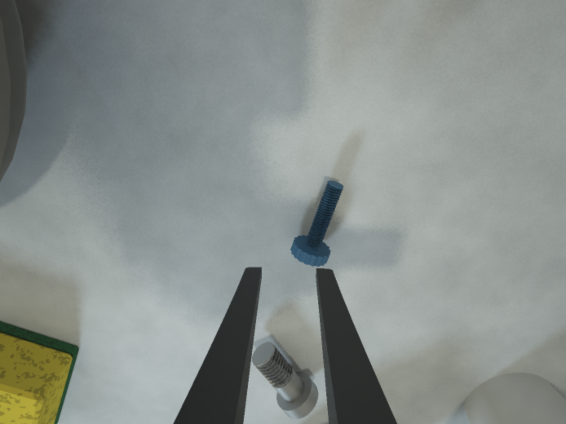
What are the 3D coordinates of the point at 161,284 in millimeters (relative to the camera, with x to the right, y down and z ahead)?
(-69, 41, 182)

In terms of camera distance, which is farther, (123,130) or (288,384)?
(288,384)

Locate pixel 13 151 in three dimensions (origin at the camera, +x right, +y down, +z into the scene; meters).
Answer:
(-0.094, -0.021, 0.113)

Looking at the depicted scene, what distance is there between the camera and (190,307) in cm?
18.9

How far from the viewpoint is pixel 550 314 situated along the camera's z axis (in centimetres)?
18.8

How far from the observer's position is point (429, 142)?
0.147 metres

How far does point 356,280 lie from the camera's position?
180 mm

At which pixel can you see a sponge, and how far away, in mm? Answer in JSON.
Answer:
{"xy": [27, 379], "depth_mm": 176}

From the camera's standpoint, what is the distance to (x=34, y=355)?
0.613ft

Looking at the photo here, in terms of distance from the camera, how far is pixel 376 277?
0.586 feet

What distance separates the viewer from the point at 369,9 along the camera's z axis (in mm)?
126

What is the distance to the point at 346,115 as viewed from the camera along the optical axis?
0.142 meters

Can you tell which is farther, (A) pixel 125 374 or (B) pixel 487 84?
(A) pixel 125 374

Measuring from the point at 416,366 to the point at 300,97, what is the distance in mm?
181

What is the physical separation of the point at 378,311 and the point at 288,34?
151 mm

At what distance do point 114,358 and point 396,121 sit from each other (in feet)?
0.712

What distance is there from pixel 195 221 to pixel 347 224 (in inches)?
3.06

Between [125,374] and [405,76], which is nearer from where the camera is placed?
[405,76]

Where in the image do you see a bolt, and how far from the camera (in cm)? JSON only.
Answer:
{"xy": [312, 244], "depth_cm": 15.5}
